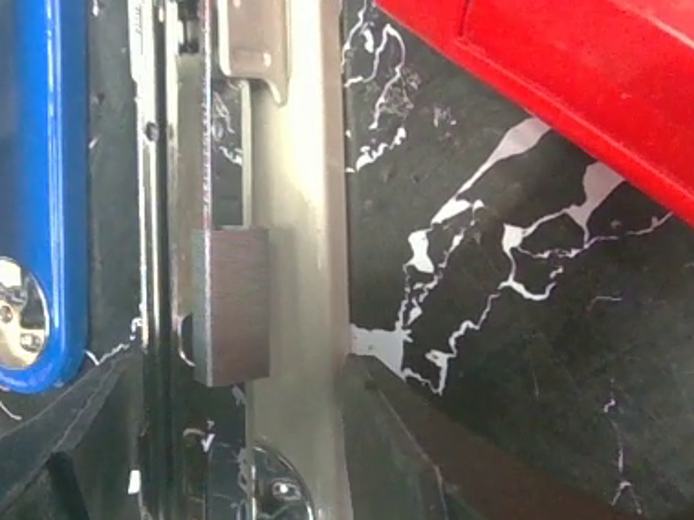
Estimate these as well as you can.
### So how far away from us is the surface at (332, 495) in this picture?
The camera is 0.153 m from the surface at (332, 495).

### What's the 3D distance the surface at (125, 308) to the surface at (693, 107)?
They're about 0.131 m apart.

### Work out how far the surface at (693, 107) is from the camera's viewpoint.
Roughly 0.092 m.

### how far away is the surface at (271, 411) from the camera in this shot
The camera is 0.149 m from the surface at (271, 411).

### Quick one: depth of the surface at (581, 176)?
That's 0.136 m.

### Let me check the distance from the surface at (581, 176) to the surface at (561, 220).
It's about 0.008 m.

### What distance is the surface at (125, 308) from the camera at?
Estimated at 0.182 m.

